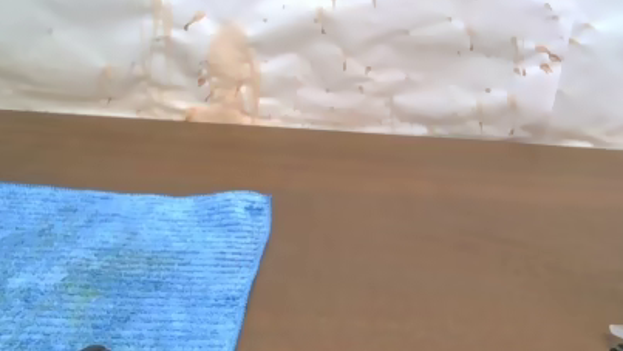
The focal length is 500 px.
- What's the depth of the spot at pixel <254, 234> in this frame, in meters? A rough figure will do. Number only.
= 0.42
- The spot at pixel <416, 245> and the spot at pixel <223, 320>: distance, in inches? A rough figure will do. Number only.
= 7
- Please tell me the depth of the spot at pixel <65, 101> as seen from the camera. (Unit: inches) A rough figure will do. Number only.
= 25
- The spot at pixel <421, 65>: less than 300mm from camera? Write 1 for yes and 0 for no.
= 0
